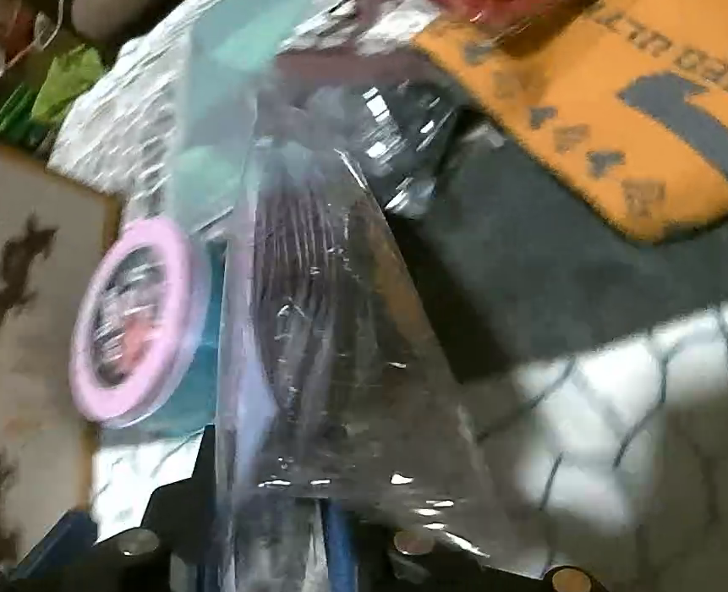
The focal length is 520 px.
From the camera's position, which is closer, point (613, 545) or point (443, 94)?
point (613, 545)

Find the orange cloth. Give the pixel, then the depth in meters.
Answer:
[689, 80], 0.134 meters

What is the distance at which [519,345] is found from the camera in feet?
0.572

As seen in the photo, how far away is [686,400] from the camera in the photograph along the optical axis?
136 mm

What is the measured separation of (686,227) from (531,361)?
6.9 cm

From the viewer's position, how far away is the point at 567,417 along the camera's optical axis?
0.157 meters

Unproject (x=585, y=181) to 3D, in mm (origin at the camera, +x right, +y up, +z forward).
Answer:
(72, 36, 154)

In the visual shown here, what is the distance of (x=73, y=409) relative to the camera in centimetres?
29.0

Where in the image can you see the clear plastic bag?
(325, 359)

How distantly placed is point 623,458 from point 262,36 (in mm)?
332

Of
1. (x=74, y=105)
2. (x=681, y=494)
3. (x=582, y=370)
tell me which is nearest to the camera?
(x=681, y=494)

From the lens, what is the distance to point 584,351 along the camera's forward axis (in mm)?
160

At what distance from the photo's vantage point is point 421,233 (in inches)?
8.38

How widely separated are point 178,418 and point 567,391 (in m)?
0.177

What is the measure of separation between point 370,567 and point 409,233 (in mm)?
156

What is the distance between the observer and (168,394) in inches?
8.64

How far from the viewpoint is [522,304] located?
0.178 meters

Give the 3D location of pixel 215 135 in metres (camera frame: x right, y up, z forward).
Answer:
(-0.095, 0.106, 0.323)

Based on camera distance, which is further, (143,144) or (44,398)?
(143,144)
